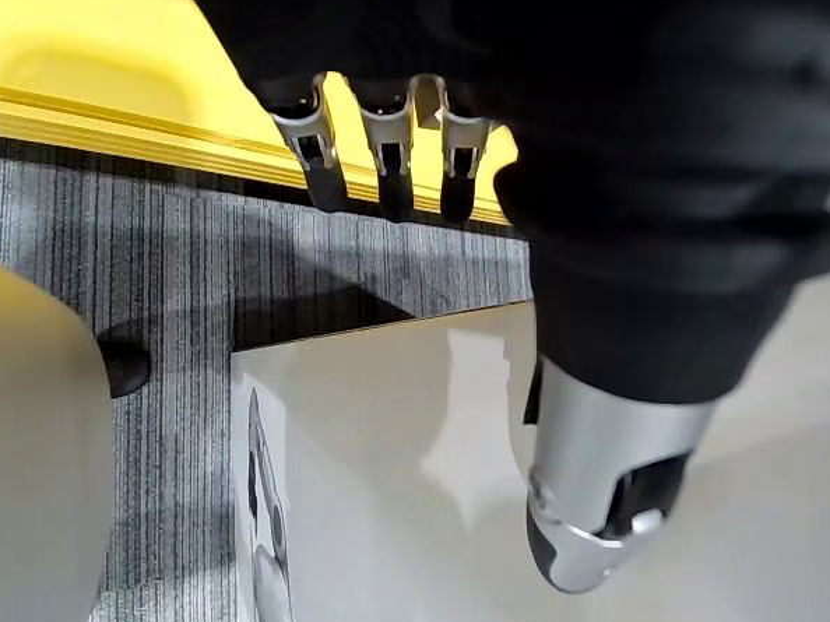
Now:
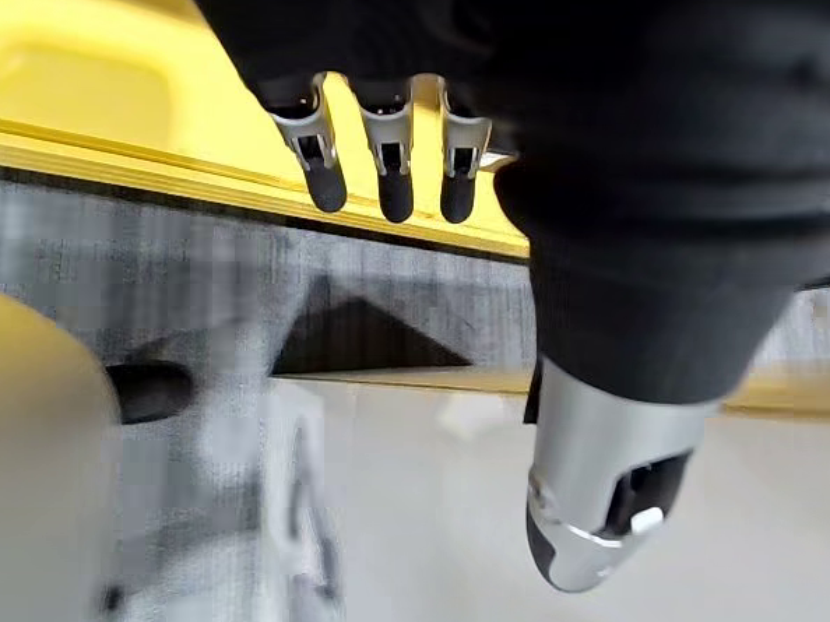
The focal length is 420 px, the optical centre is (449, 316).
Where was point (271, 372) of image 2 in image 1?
[233, 347]
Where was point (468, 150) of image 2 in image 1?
on the gripper
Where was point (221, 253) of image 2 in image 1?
[176, 225]
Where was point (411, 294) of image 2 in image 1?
[382, 266]
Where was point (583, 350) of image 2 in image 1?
on the gripper
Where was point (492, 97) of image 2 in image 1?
on the gripper
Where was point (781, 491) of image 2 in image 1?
hidden
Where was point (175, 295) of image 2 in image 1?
[128, 269]
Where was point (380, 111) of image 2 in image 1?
on the gripper
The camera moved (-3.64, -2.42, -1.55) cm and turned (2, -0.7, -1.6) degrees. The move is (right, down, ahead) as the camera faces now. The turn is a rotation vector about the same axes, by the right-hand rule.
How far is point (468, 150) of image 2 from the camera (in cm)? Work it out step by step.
Same point in image 1: it moves with the camera, so can't triangulate
Depth by eye ~ 14.8 cm
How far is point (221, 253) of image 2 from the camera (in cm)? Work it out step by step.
Same point in image 1: (176, 225)
Lens distortion: small
Corrected for the turn = (176, 225) rotated by (-2, 0.7, 1.6) degrees = (188, 234)
Shift in x = 188 - 221 = -33 px
Pixels from centre = 188 - 449 = -261 px
Depth = (focal length * move right - pixels from centre * move ahead) / shift = (420 * (-3.64) - (-261) * (-1.55)) / (-33) = (-1528.8 - 404.55) / (-33) = -1933.35 / (-33) = 58.6 cm
